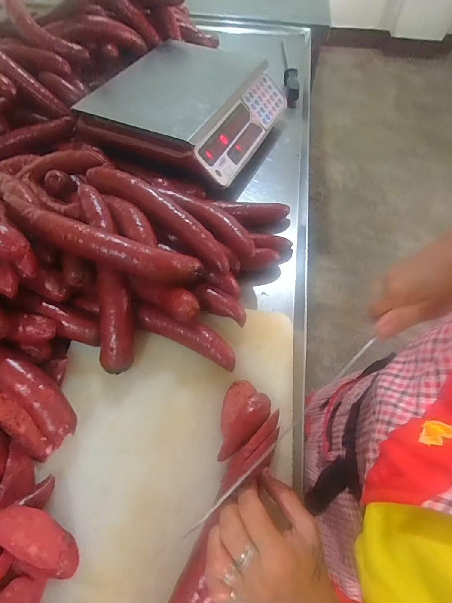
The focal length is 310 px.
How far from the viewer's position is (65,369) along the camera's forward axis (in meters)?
0.382

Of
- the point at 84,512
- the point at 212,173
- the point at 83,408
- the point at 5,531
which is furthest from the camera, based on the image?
the point at 212,173

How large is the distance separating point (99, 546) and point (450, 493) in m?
0.307

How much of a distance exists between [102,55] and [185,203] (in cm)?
46.9

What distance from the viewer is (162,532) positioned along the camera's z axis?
0.998 feet

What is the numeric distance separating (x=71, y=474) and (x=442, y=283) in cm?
42.1

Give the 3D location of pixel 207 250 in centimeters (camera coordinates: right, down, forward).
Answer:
(-2.4, -6.7, 40.8)

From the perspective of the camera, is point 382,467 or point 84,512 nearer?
point 382,467

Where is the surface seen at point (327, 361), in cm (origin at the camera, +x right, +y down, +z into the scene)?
(43.4, 25.4, 131.7)

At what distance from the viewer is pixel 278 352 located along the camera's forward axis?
1.321 feet

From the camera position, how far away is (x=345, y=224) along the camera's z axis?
5.771 feet

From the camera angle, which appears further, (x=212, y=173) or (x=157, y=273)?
(x=212, y=173)

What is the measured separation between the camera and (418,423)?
212 mm

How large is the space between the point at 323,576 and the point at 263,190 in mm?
587

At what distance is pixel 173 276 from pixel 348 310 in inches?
48.56

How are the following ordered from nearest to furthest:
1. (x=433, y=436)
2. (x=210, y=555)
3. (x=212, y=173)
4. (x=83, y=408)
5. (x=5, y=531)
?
(x=433, y=436)
(x=210, y=555)
(x=5, y=531)
(x=83, y=408)
(x=212, y=173)

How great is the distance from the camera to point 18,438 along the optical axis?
13.20 inches

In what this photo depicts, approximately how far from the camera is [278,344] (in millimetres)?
409

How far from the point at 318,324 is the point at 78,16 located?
4.102ft

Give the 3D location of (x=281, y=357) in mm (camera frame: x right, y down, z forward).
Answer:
(71, 72, 398)

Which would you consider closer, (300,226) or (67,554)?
(67,554)

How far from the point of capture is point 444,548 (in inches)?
6.60

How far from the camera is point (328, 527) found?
0.407 metres
